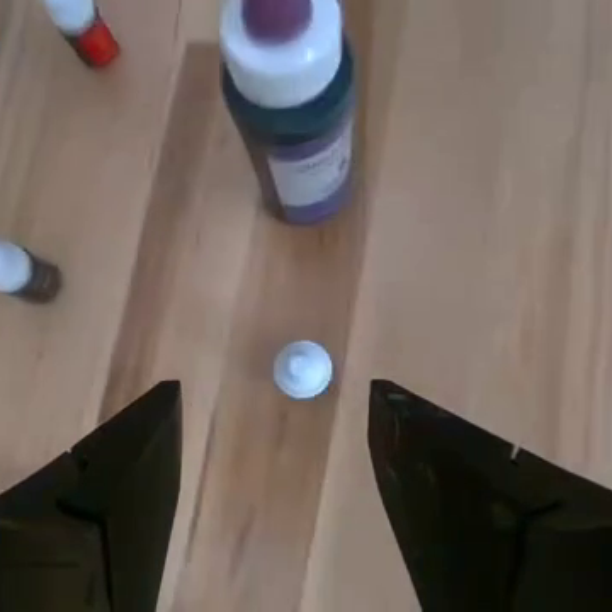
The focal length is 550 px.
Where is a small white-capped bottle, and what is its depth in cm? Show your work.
Position in the image: (303, 368)
Endpoints: (303, 340), (303, 400)
Apparent size = 400 - 340 = 60 px
Actual size ≈ 1.8 cm
Distance = focal length * actual size / apparent size = 550 * 1.8 / 60 = 16.5 cm
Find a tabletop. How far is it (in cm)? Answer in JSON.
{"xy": [492, 203], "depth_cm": 19.9}
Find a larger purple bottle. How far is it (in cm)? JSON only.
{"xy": [289, 104], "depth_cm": 12.9}
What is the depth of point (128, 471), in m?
0.07
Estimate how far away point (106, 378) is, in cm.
21.4
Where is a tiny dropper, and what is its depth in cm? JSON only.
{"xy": [9, 269], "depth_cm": 19.3}
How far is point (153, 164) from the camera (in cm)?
22.7
